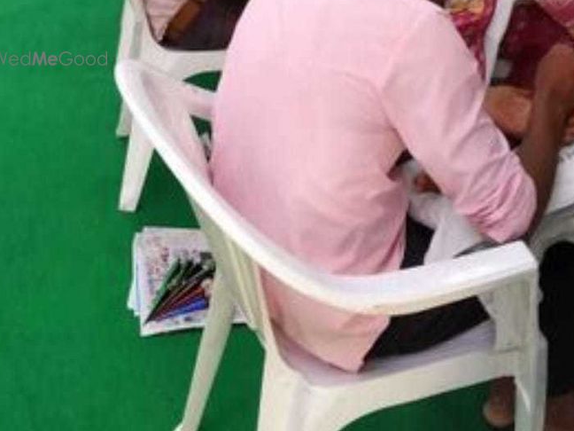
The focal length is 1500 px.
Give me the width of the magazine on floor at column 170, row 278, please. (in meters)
around 0.209 meters
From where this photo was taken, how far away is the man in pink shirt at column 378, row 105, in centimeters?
around 219.1 centimeters
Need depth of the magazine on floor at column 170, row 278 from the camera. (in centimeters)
around 301.8 centimeters
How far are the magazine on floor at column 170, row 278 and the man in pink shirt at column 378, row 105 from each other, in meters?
around 0.995 meters
